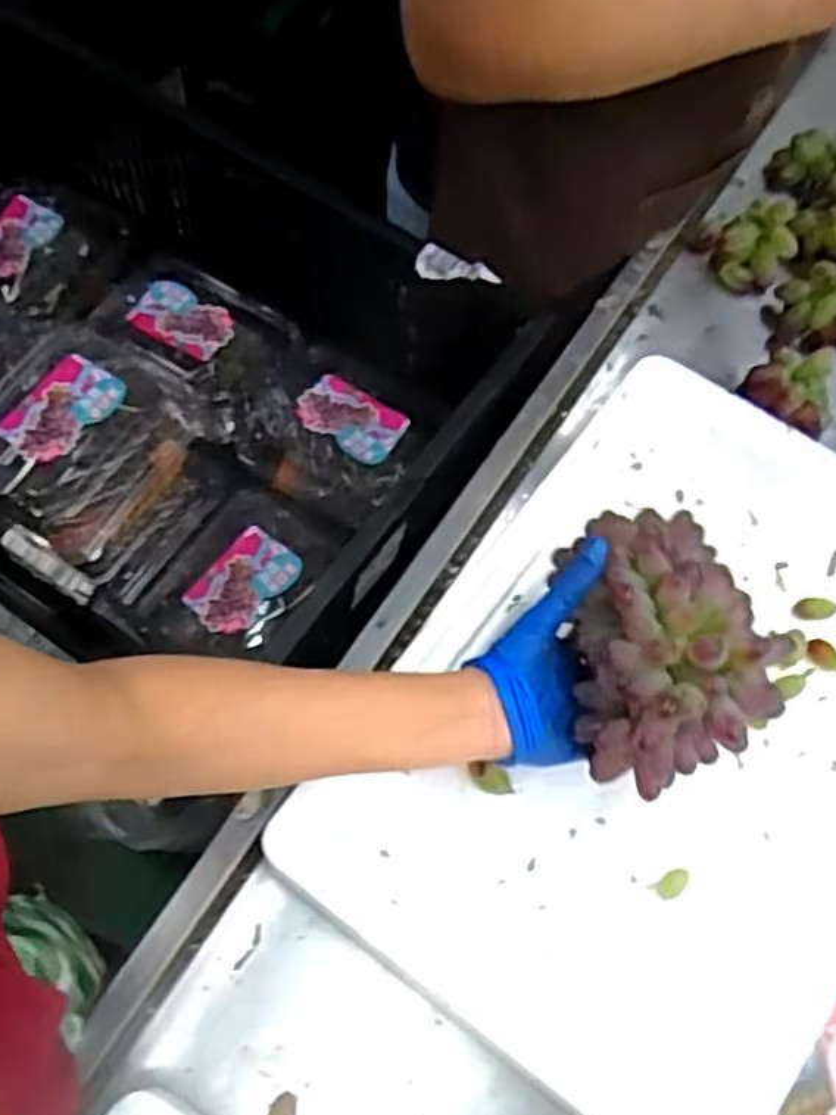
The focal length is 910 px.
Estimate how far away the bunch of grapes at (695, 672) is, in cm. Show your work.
Edges: (649, 509), (649, 800)
Actual size ≈ 15.2 cm
Size in pixels = 800 − 509 = 291 px
Depth = focal length × actual size / size in pixels = 910 × 15.2 / 291 = 47.5 cm
